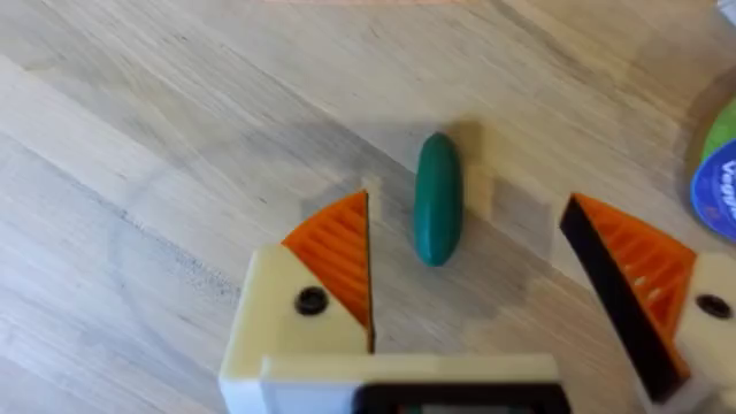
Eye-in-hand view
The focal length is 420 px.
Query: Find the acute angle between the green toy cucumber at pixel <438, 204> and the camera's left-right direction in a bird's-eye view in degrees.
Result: 90 degrees
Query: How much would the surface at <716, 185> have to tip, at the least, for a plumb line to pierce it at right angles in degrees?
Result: 85 degrees
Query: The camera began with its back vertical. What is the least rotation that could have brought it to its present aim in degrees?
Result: 85 degrees
